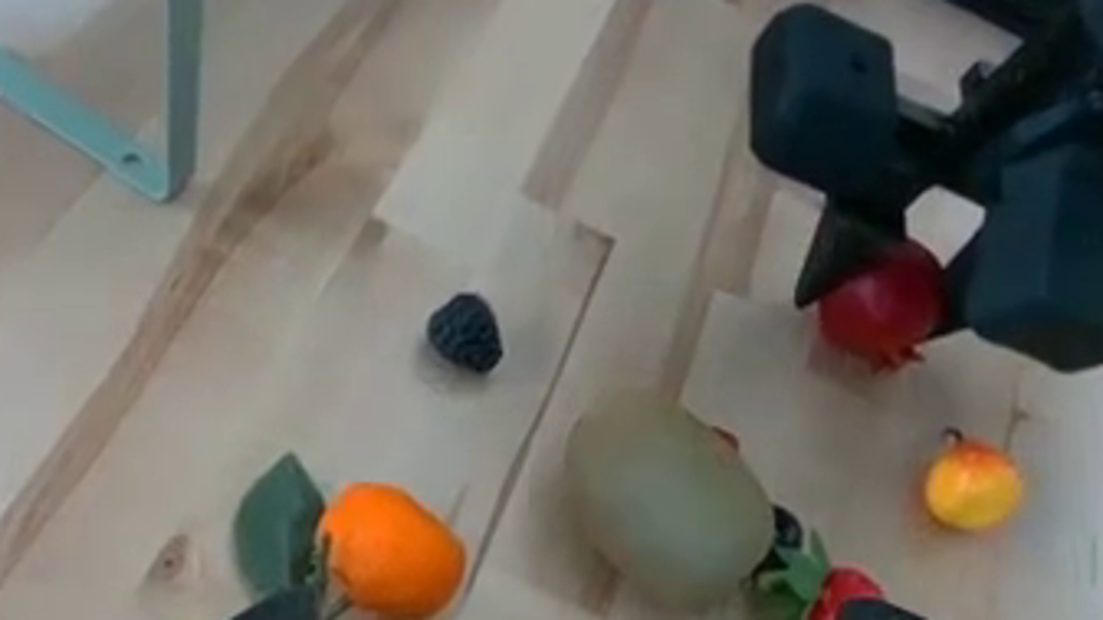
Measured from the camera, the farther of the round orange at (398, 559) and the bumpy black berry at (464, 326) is the bumpy black berry.
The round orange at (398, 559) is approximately 4.1 cm in width.
